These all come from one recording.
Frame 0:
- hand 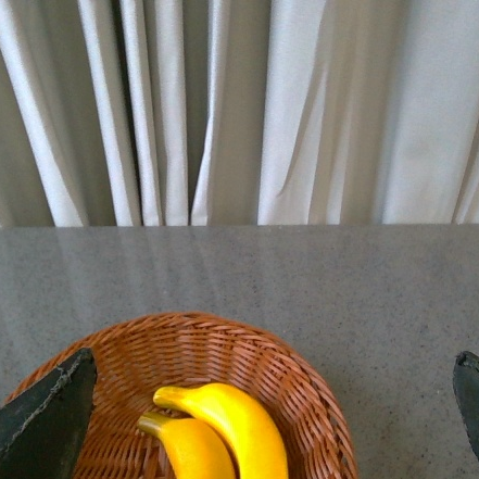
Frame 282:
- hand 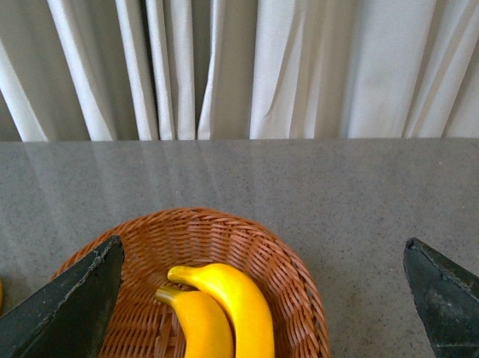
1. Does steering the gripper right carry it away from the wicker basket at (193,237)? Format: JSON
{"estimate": true}
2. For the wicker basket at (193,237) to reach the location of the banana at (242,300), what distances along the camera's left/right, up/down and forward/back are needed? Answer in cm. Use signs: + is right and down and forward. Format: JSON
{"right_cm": 5.2, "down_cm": 4.1, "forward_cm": -7.7}
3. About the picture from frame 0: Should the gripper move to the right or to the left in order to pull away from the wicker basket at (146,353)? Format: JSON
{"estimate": "right"}
